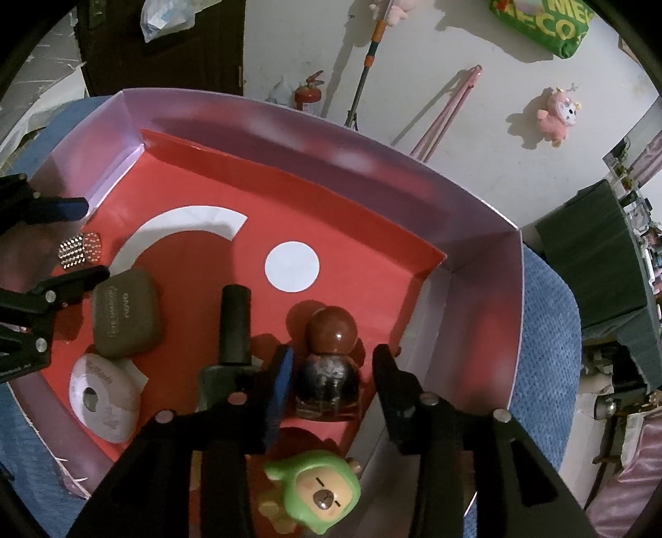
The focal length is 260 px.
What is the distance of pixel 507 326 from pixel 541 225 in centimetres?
144.5

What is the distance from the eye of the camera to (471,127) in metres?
0.824

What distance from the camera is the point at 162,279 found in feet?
0.440

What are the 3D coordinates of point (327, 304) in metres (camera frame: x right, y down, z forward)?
(-0.002, 0.010, 0.145)

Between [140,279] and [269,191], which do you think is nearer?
[140,279]

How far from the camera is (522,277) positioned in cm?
9.7

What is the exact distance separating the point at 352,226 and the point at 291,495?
146 millimetres

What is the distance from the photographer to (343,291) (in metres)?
0.149

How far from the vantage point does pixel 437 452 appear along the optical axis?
0.175ft

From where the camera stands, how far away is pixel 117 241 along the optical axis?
0.134m

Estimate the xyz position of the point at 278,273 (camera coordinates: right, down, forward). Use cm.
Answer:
(-3.1, -0.8, 14.7)

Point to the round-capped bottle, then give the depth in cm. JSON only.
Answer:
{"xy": [329, 373], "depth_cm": 10.6}

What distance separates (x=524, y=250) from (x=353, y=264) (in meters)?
0.199

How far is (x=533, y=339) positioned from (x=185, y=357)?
0.892 ft

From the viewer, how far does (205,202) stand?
0.154 meters

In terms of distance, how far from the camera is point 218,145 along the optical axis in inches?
5.54

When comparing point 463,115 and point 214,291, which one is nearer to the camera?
point 214,291
